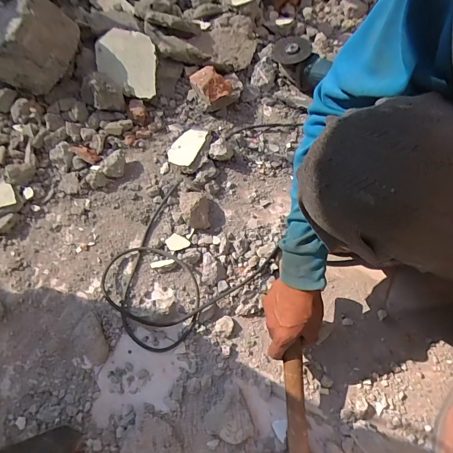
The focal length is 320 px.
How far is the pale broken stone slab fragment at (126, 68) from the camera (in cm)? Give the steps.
Endpoints: (127, 30), (127, 96)
Physical size ≈ 14.6 cm
Size in pixels = 96 - 30 = 66 px
Depth = focal length · physical size / size in pixels = 320 · 14.6 / 66 = 70.8 cm
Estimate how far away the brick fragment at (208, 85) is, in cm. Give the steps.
Endpoints: (199, 70), (221, 99)
Physical size ≈ 8.2 cm
Size in pixels = √((221 - 199)² + (99 - 70)²) = 36 px
Depth = focal length · physical size / size in pixels = 320 · 8.2 / 36 = 72.9 cm
